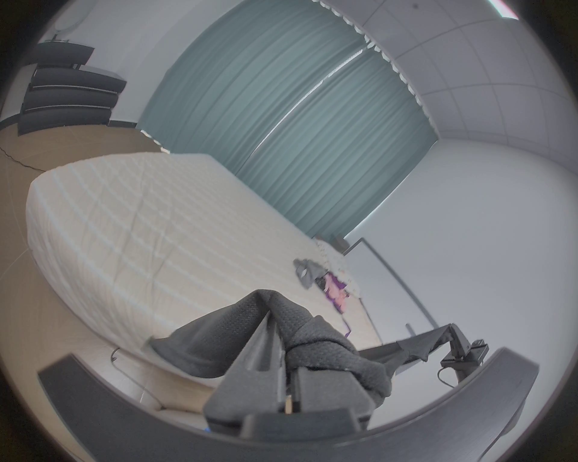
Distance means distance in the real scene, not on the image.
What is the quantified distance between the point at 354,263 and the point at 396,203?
38.25 inches

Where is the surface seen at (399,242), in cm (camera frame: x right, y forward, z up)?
(118.3, 144.3, -11.9)

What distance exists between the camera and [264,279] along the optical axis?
66.1 centimetres

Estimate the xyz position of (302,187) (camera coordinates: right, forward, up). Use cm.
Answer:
(17.1, 187.6, 53.7)

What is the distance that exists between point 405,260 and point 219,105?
2546 millimetres

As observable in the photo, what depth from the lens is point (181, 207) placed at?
576mm

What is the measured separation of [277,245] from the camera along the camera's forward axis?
3.340ft

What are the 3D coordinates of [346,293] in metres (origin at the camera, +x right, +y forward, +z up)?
(0.411, 1.031, -0.445)

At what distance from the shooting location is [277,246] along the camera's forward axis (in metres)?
1.018

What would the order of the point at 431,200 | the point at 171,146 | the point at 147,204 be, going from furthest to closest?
the point at 171,146 → the point at 431,200 → the point at 147,204

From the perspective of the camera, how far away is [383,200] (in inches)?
79.43

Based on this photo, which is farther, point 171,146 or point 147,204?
point 171,146

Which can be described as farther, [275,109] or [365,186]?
[365,186]

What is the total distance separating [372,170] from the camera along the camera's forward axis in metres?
1.825

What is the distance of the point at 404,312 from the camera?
0.984m

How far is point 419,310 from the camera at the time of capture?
35.23 inches

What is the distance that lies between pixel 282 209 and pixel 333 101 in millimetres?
1450

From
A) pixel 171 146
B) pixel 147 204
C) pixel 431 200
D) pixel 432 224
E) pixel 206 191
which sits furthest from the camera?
pixel 171 146

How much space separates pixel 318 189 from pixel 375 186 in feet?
2.677

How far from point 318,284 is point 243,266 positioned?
1.929 ft

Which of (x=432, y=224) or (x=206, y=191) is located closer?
(x=206, y=191)

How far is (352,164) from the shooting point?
177.9cm

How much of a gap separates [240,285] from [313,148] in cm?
169.2
